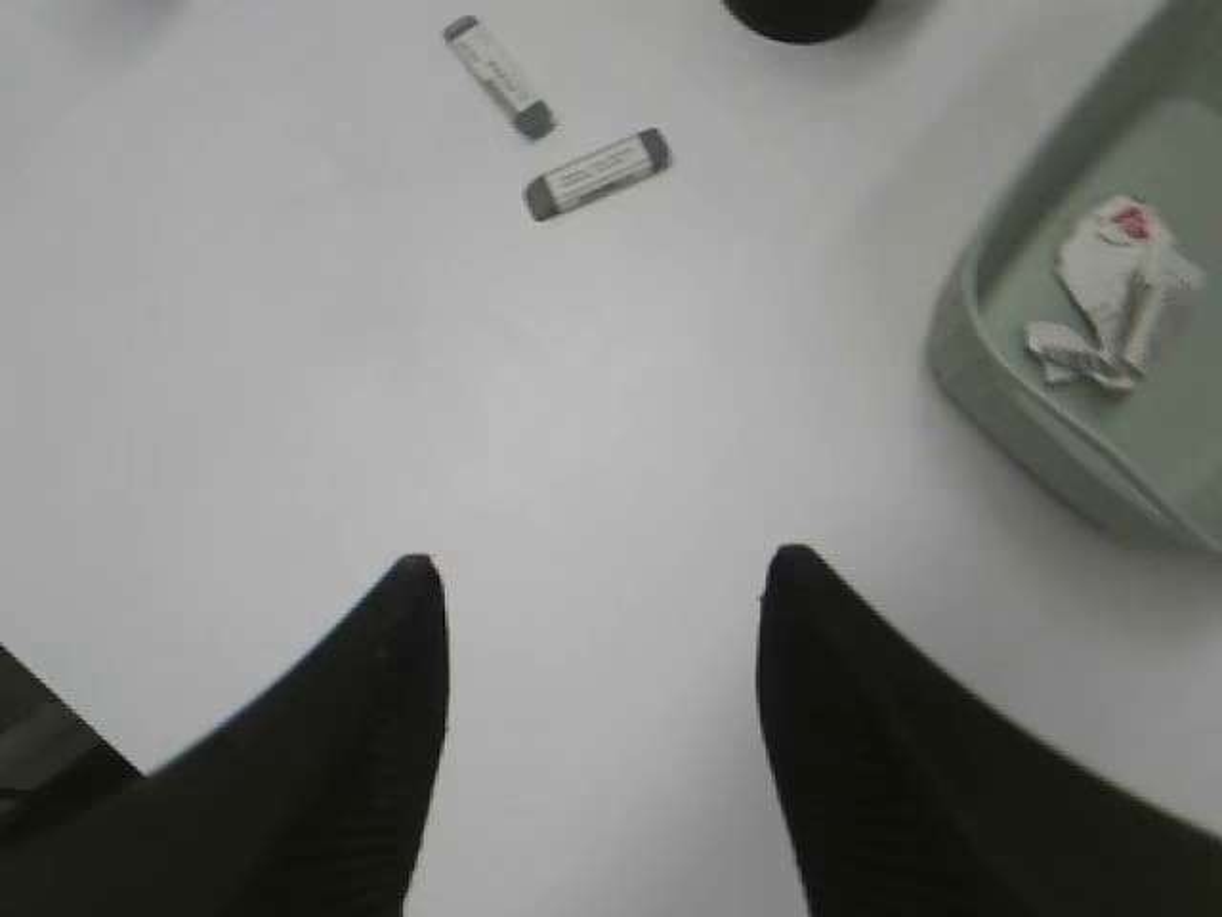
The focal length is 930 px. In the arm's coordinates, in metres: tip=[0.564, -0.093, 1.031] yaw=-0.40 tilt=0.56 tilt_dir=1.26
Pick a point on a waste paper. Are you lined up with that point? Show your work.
Waste paper: at (1114, 293)
Spot straight below the gripper: (629, 567)
Error right in the picture ~ 0.196 m
Error up in the picture ~ 0.109 m
Picture right, in the arm's axes = (cos(yaw), sin(yaw)) = (cos(-0.40), sin(-0.40)) = (0.921, -0.389)
Picture up, in the arm's axes = (-sin(yaw), cos(yaw)) = (0.389, 0.921)
Move = error right * picture right + error up * picture up = 0.196 * (0.921, -0.389) + 0.109 * (0.389, 0.921) = (0.223, 0.024) m
Goal = tip + move = (0.564, -0.093) + (0.223, 0.024) = (0.787, -0.069) m
Distance to move = sqrt(0.223**2 + 0.024**2) = 0.224 m
Lined up (within 0.02 m)? 0.224 >= 0.02, so no
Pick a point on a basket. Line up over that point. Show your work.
Basket: at (1030, 421)
Spot straight below the gripper: (629, 567)
Error right in the picture ~ 0.135 m
Error up in the picture ~ 0.050 m
Picture right, in the arm's axes = (cos(yaw), sin(yaw)) = (cos(-0.40), sin(-0.40)) = (0.921, -0.389)
Picture up, in the arm's axes = (-sin(yaw), cos(yaw)) = (0.389, 0.921)
Move = error right * picture right + error up * picture up = 0.135 * (0.921, -0.389) + 0.050 * (0.389, 0.921) = (0.144, -0.006) m
Goal = tip + move = (0.564, -0.093) + (0.144, -0.006) = (0.708, -0.099) m
Distance to move = sqrt(0.144**2 + (-0.006)**2) = 0.144 m
Lined up to begin with (within 0.02 m)? 0.144 >= 0.02, so no
